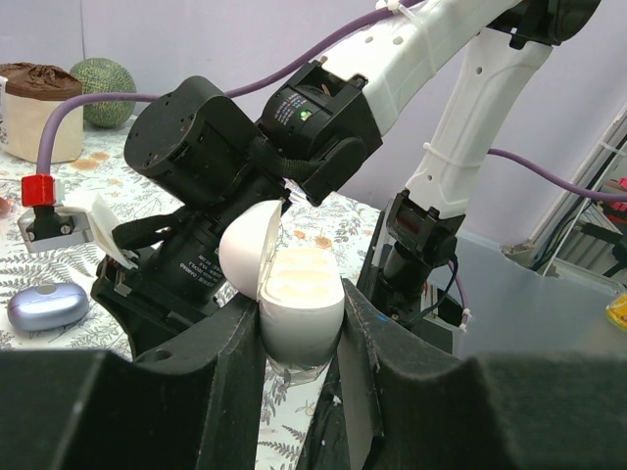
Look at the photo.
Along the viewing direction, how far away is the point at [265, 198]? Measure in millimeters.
It's 264 mm away.

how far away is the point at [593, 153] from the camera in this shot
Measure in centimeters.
About 64.3 cm from the camera.

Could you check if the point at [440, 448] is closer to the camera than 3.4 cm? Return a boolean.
false

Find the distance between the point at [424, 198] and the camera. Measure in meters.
Its depth is about 0.449 m.

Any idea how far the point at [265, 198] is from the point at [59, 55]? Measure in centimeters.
Roughly 79.8 cm.

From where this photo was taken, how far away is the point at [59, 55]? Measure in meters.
Close to 0.789 m.

